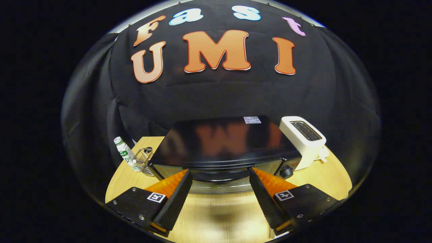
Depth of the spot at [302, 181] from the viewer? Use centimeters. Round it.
Looks like 26cm.

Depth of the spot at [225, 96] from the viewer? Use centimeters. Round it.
Looks like 59cm.

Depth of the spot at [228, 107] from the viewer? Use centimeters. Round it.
Looks like 63cm.

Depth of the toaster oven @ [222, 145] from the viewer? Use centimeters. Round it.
Looks like 23cm.

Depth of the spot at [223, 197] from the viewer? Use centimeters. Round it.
Looks like 27cm.

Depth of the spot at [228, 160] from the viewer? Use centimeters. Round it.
Looks like 19cm.

